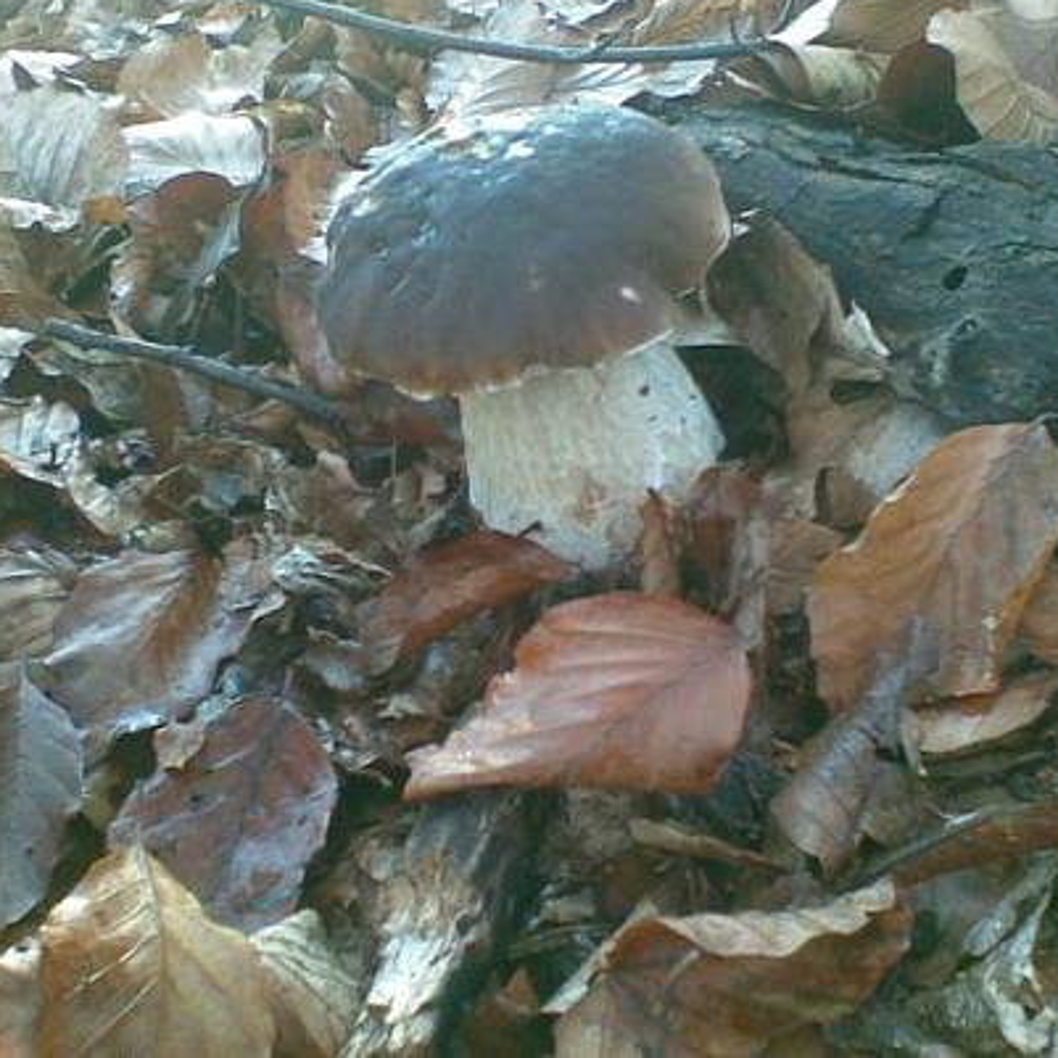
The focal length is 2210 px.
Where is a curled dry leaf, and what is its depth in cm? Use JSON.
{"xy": [602, 705], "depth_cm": 43.4}
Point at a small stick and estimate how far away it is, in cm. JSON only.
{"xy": [431, 35], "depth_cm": 60.6}
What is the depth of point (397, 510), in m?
0.536
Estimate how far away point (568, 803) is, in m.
0.450
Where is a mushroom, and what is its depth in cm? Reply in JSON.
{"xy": [539, 307], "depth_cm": 45.2}
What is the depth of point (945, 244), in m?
0.496
